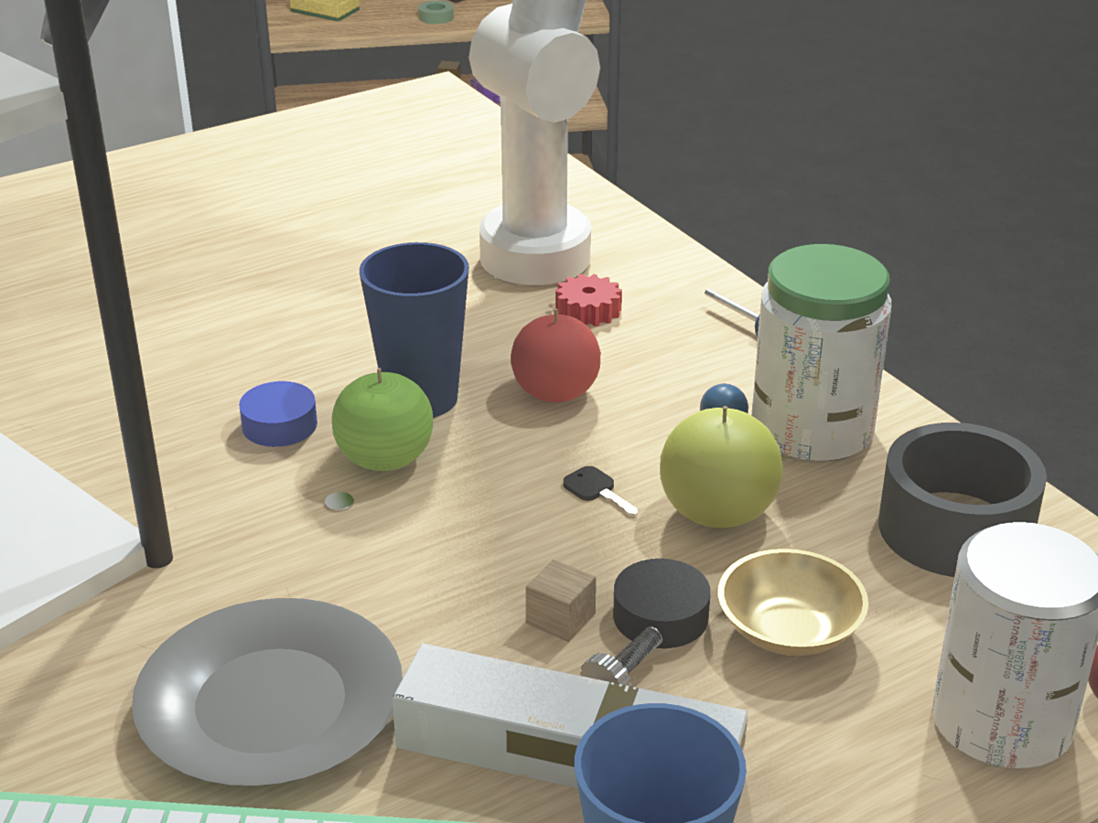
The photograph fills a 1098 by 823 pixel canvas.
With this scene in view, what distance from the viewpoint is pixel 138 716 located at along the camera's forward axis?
86.7 centimetres

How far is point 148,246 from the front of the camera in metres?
1.322

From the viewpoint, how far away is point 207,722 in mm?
877

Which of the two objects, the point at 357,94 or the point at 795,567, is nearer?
the point at 795,567

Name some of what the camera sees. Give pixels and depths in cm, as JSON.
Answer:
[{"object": "cap", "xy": [662, 601], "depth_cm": 93.2}, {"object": "cup", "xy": [418, 320], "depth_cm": 106.6}]

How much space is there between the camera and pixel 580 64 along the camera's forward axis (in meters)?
1.187

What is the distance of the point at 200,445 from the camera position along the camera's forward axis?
109.4cm

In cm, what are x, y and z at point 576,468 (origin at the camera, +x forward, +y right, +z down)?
(107.3, 1.8, 3.7)

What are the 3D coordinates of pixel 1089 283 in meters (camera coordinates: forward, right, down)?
(2.748, 0.899, -0.214)

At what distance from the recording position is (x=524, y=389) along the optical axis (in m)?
1.124

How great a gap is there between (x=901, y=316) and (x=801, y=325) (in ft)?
5.551

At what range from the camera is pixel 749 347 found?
1195 mm

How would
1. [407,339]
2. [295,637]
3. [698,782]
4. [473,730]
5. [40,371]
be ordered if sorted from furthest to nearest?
[40,371], [407,339], [295,637], [473,730], [698,782]

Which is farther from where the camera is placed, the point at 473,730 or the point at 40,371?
the point at 40,371

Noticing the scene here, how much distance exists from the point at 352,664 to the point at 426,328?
0.254 m

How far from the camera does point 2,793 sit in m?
0.823

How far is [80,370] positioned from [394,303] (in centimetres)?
26.2

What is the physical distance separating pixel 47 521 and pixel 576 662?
1.113ft
